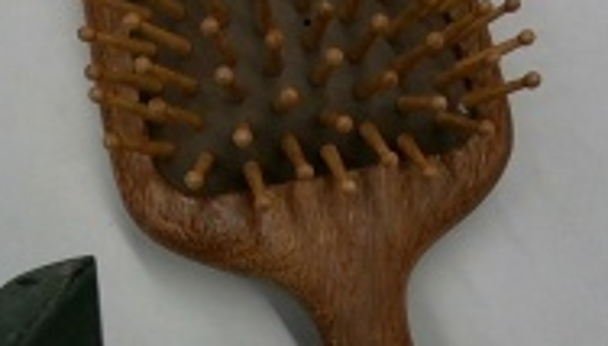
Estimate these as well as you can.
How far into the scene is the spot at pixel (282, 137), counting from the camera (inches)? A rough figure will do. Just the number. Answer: 6
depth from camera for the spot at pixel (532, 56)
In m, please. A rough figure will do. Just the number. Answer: 0.17
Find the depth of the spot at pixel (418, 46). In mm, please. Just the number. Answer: 149
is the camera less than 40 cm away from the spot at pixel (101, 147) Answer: Yes
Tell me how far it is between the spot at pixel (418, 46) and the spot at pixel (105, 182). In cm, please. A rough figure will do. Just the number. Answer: 7
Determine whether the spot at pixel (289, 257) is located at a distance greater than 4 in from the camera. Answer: Yes
